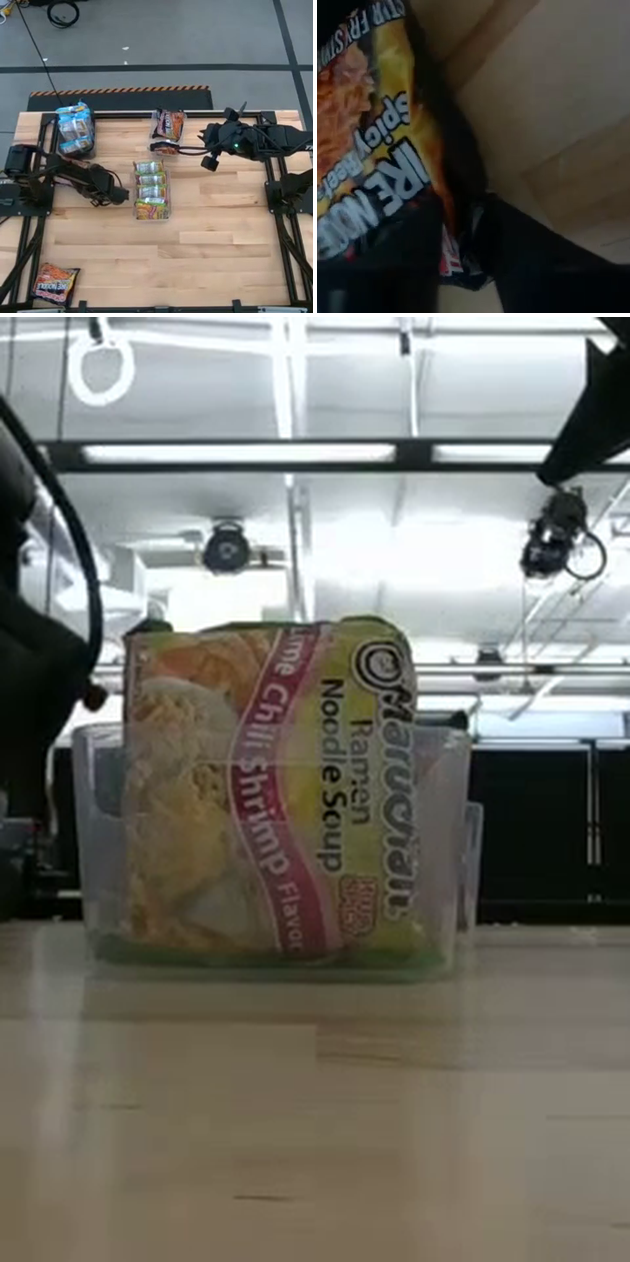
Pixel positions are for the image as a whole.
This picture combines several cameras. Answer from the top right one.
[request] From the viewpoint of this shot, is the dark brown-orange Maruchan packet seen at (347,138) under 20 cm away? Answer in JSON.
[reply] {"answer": true}
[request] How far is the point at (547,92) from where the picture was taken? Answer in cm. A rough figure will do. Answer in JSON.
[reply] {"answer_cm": 10}
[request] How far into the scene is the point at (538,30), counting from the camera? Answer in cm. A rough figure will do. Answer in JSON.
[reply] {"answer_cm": 9}
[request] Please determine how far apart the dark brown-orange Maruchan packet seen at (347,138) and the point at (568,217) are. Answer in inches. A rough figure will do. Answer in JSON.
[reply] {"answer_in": 4}
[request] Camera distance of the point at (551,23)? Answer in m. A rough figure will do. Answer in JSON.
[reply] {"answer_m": 0.09}
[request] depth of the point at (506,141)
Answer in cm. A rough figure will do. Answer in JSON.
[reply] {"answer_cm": 11}
